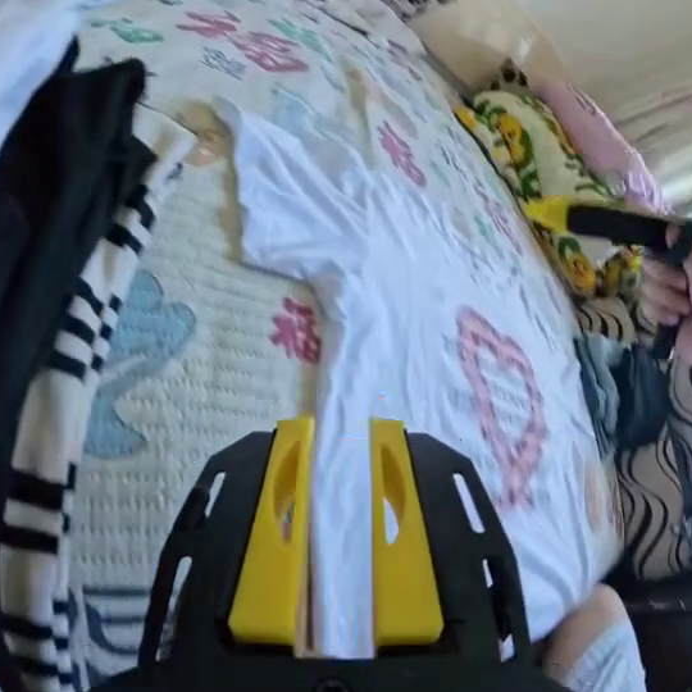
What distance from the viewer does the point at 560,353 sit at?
0.781m

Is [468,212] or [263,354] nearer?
[263,354]

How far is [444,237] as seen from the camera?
548 millimetres

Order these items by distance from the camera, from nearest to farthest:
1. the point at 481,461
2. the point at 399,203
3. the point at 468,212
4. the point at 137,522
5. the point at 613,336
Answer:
the point at 137,522, the point at 481,461, the point at 399,203, the point at 468,212, the point at 613,336

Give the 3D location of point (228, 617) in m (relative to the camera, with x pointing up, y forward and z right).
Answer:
(-0.051, 0.054, -0.023)

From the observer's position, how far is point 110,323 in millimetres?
173

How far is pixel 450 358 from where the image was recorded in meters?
0.409

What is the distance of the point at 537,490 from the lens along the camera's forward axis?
0.451 m

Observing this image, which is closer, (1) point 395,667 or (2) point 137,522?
(1) point 395,667

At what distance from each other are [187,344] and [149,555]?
12.9cm

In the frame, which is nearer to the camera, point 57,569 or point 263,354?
point 57,569

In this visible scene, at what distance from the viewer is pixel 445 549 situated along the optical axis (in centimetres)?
6.9

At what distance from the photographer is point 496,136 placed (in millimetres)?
1254

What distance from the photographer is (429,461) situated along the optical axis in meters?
0.095

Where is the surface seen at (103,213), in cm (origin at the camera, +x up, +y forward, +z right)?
(6.7, 14.2, -11.1)

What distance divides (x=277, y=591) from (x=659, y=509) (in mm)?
1432

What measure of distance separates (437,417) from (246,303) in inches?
8.50

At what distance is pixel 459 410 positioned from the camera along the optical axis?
1.253 ft

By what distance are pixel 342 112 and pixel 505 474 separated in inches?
22.99

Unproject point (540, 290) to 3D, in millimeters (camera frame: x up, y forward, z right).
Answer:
(167, 904, 524)

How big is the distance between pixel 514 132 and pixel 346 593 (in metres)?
1.625

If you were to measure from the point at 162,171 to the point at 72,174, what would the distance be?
0.072 m

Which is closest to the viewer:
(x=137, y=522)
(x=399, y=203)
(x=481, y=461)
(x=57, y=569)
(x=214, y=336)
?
(x=57, y=569)
